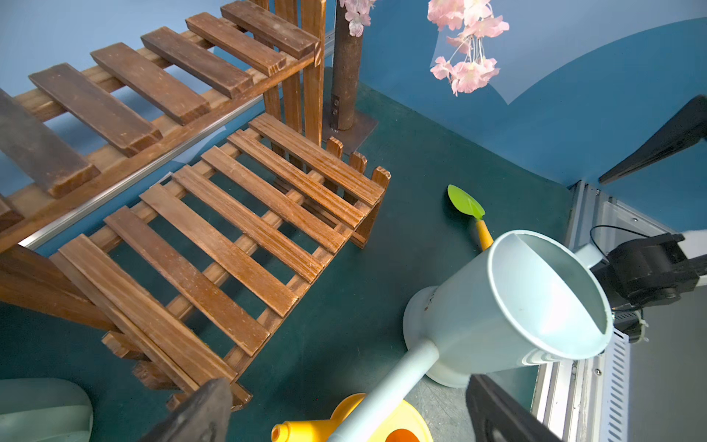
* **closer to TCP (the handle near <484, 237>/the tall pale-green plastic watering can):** the tall pale-green plastic watering can
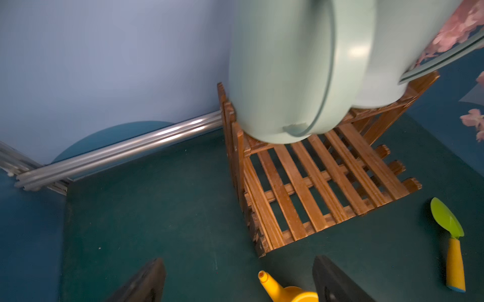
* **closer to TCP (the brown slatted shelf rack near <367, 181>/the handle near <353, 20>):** the handle
